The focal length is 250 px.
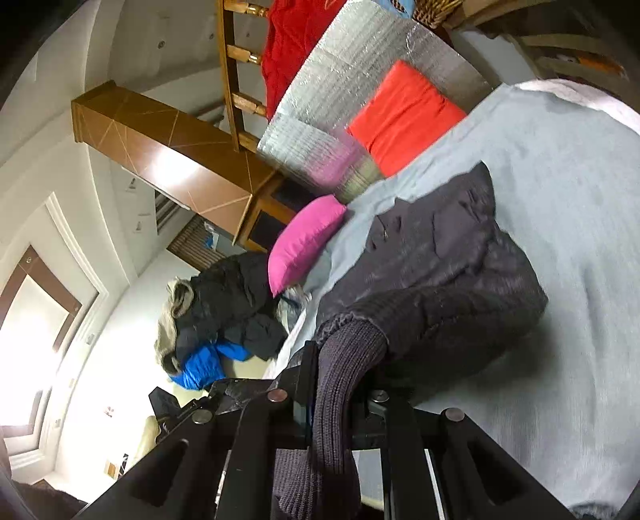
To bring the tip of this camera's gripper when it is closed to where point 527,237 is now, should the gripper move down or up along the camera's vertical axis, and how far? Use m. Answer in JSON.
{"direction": "up", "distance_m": 0.088}

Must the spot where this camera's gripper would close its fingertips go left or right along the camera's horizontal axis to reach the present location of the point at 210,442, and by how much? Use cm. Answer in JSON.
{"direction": "left", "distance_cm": 3.7}

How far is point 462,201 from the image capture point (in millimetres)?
296

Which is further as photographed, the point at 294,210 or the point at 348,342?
the point at 294,210

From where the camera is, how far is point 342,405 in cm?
7.6

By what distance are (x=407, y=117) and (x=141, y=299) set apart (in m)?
4.202

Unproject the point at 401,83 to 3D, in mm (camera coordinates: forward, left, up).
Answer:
(639, -269, 693)

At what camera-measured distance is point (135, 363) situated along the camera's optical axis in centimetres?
273.2

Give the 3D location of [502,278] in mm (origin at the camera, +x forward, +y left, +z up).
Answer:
(203, -178, 2)

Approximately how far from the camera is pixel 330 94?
0.796 metres

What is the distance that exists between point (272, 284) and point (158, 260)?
151.97 inches

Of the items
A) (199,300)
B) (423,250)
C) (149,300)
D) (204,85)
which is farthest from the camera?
(149,300)

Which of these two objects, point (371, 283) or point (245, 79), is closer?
point (371, 283)

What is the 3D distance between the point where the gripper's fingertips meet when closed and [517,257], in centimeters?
22.0

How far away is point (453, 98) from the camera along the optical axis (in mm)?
641

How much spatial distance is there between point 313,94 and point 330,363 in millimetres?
1072

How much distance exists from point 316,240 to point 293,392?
74.4 cm

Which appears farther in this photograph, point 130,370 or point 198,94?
point 130,370

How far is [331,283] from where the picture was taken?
792mm

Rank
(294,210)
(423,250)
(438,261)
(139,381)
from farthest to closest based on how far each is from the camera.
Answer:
(139,381)
(294,210)
(423,250)
(438,261)

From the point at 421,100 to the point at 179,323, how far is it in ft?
4.012

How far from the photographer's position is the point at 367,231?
0.726 m

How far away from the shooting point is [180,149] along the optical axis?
0.991 meters

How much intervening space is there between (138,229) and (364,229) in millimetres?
3575

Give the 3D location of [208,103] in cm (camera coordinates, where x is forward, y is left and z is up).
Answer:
(235.1, 151.9, 230.6)

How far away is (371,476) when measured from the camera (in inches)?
9.59

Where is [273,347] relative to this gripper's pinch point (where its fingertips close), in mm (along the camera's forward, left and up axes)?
(761, 193, -216)
